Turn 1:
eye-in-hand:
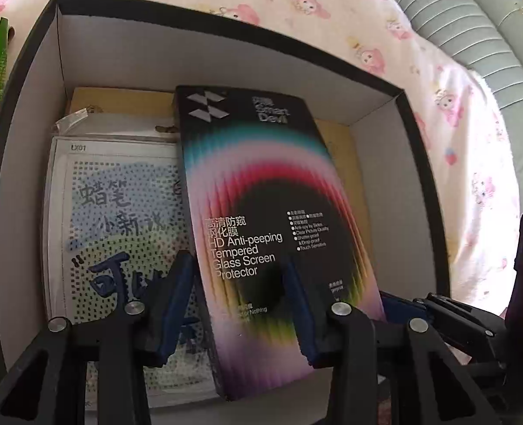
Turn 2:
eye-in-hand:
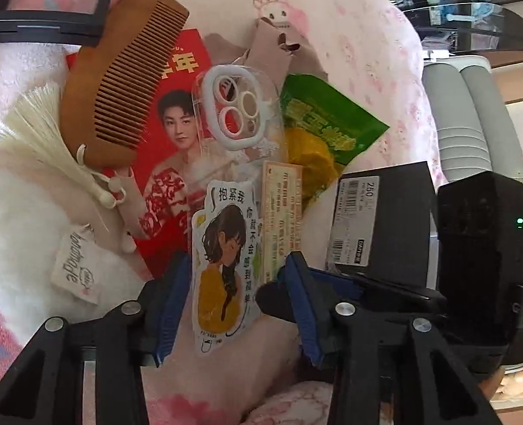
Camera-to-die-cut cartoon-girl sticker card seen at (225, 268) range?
14.9 cm
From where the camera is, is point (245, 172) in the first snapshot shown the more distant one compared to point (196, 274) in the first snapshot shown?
yes
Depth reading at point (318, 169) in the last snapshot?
21.9 cm
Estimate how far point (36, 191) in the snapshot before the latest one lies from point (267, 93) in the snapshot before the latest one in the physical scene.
16.6 cm
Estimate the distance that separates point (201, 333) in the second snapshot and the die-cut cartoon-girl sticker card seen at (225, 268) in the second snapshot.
4.2 cm
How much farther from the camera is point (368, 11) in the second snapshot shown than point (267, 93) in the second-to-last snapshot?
46.6 cm
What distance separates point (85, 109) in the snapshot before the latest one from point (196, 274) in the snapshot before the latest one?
13.0 cm
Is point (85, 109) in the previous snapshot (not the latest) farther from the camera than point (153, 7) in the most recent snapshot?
yes
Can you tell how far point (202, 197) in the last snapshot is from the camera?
14.4 cm
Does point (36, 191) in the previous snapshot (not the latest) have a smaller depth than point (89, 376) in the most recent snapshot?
no
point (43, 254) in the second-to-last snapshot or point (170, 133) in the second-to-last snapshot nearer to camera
point (43, 254) in the second-to-last snapshot
